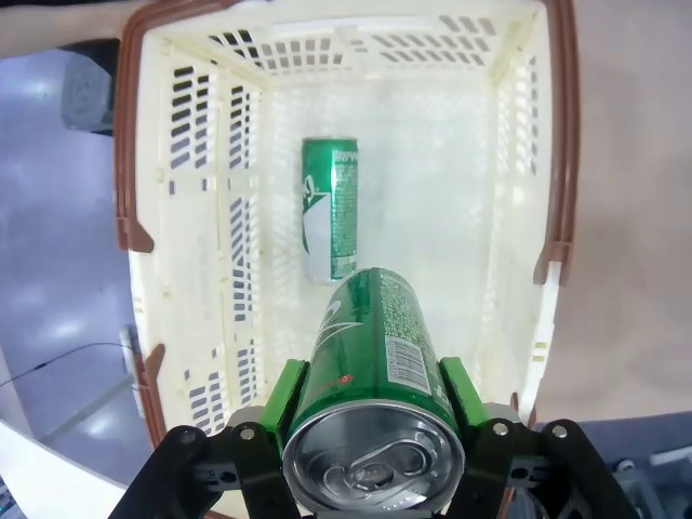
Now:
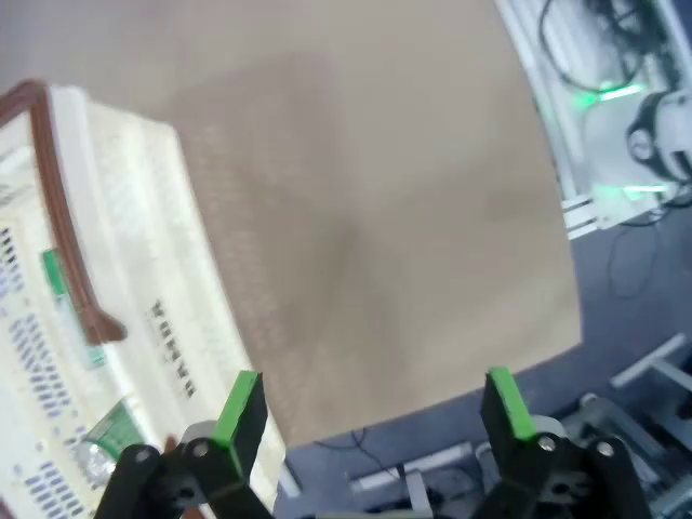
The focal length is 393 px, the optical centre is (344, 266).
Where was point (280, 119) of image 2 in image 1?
[604, 121]
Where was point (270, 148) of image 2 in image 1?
[589, 143]
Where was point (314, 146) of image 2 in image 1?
[622, 159]
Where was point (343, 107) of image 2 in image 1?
[651, 137]
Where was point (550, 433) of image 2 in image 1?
on the gripper
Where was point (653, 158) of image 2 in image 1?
out of view
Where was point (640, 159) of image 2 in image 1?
out of view
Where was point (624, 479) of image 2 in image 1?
on the gripper
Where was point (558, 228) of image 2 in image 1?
out of view
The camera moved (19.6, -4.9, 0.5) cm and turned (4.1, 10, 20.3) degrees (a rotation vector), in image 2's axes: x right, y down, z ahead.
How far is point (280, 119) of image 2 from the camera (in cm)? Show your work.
In image 1: (604, 121)
Lens distortion: too large to triangulate
Depth ≈ 34.7 cm
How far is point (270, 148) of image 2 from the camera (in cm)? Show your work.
In image 1: (589, 143)
Lens distortion: too large to triangulate
Depth ≈ 35.2 cm
